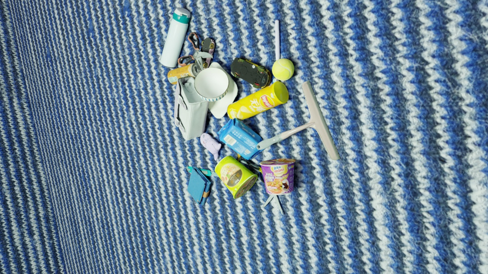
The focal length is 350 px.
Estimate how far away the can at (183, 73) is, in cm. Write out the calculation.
Edges: (168, 79), (201, 66)
Real span across the line of sight ≈ 13.6 cm
Apparent span = sqrt((201 - 168)^2 + (79 - 66)^2) = 35 px
Depth = focal length * real span / apparent span = 350 * 13.6 / 35 = 136.0 cm
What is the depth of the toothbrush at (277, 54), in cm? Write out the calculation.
Edges: (277, 19), (277, 80)
Real span across the line of sight ≈ 18.6 cm
Apparent span = 80 - 19 = 61 px
Depth = focal length * real span / apparent span = 350 * 18.6 / 61 = 106.7 cm
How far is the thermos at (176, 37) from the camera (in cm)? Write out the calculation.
Edges: (184, 8), (167, 67)
Real span across the line of sight ≈ 23.4 cm
Apparent span = sqrt((184 - 167)^2 + (67 - 8)^2) = 61 px
Depth = focal length * real span / apparent span = 350 * 23.4 / 61 = 134.3 cm
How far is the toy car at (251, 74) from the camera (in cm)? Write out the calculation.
Edges: (231, 63), (270, 82)
Real span across the line of sight ≈ 14.1 cm
Apparent span = sqrt((270 - 231)^2 + (82 - 63)^2) = 43 px
Depth = focal length * real span / apparent span = 350 * 14.1 / 43 = 114.8 cm
